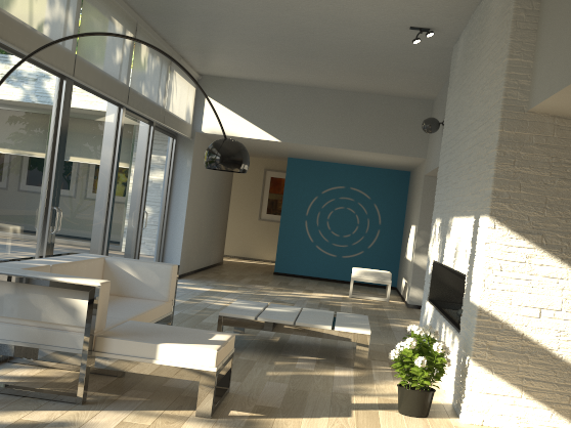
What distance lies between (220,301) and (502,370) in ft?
19.2

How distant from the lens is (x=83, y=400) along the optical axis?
4.90m

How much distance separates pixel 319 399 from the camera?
5.77 m

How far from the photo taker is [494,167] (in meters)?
5.58

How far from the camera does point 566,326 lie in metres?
5.53

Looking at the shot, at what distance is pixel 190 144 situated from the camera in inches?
532

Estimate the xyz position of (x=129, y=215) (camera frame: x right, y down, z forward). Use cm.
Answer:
(-188, 2, 1097)

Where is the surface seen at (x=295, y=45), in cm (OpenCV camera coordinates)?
(11, -190, 1027)

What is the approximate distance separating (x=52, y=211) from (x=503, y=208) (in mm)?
3964

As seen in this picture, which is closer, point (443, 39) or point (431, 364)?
point (431, 364)

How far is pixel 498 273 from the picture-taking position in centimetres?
556

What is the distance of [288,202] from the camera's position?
16.8 meters

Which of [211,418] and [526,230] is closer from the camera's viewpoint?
[211,418]

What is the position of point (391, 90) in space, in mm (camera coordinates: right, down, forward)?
(1492, -1735, 12774)

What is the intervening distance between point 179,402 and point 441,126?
23.1 ft

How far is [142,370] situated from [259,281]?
1002 centimetres

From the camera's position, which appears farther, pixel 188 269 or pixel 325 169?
pixel 325 169

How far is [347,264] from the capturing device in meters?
16.7

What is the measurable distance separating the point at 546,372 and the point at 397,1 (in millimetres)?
3575

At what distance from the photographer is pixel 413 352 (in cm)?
561

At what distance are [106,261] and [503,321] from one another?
3.08 metres

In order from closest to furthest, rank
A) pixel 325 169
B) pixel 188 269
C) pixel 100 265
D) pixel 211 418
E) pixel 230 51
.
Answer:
pixel 211 418 → pixel 100 265 → pixel 230 51 → pixel 188 269 → pixel 325 169

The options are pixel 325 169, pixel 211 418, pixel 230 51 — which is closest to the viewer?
pixel 211 418
